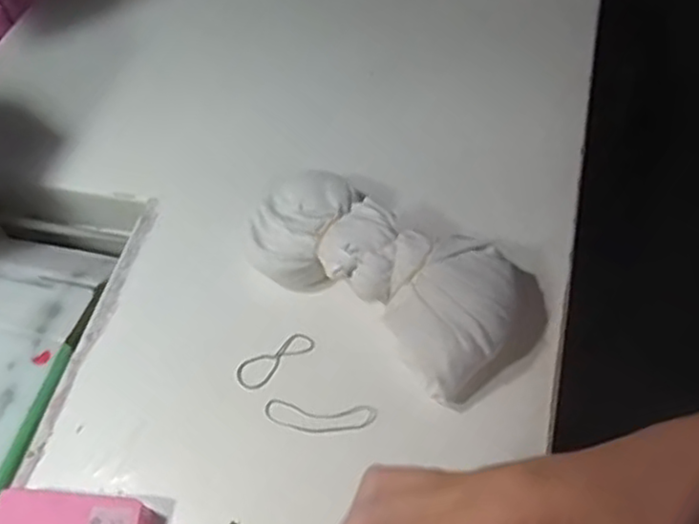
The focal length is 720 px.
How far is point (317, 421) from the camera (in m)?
0.371
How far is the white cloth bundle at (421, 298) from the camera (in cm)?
39.1
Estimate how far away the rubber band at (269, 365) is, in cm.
39.0
